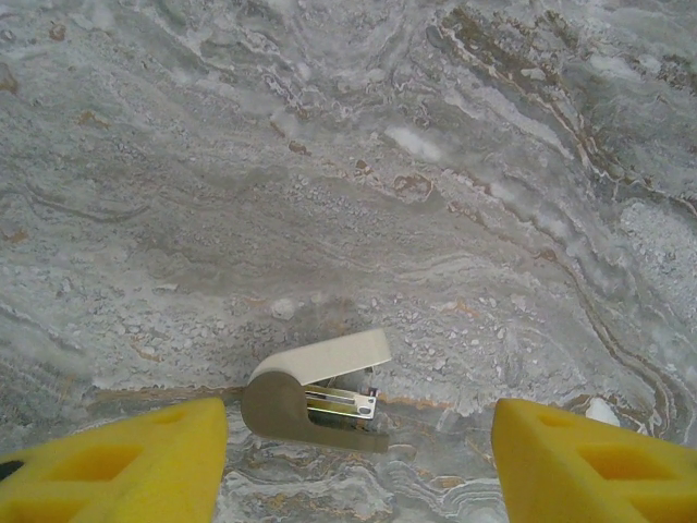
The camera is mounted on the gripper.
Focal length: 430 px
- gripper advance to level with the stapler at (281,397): 6.2 centimeters
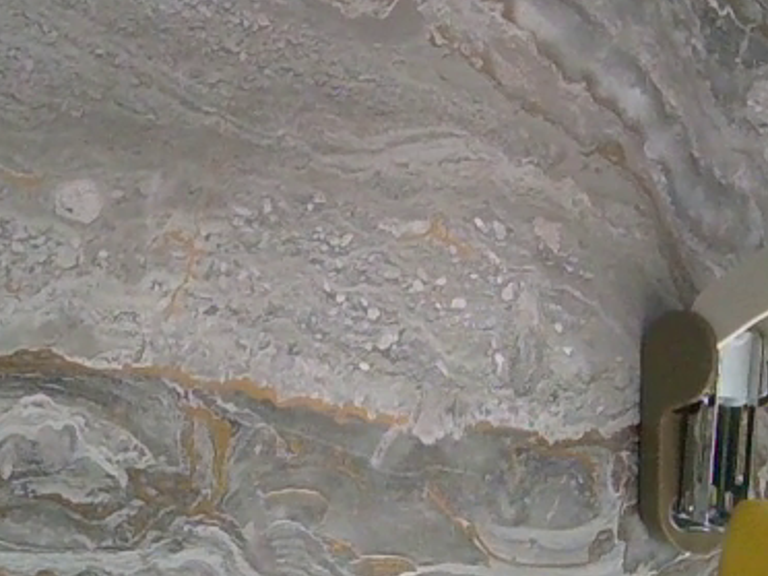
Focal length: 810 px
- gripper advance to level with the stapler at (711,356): 10.8 centimeters
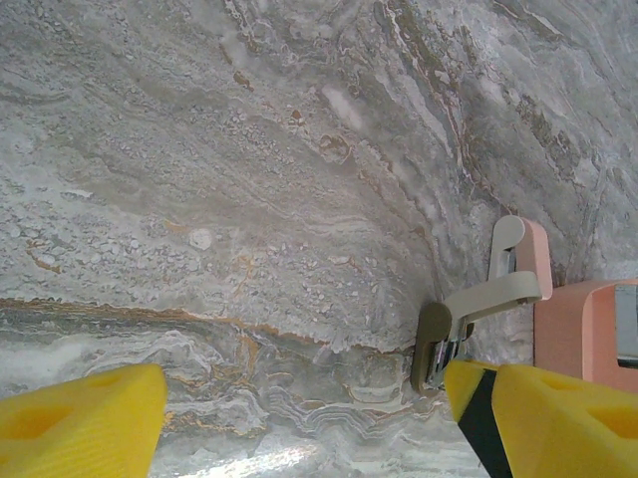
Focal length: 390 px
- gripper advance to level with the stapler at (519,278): 12.5 centimeters
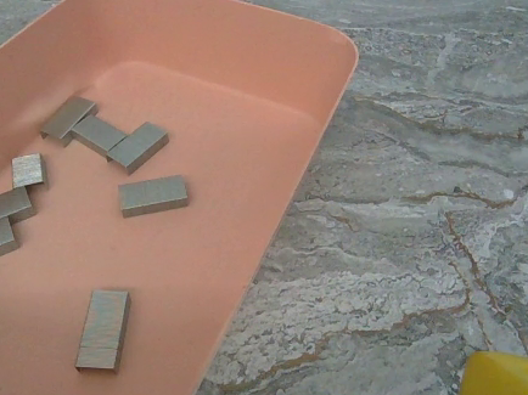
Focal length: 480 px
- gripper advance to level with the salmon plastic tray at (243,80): 16.6 centimeters
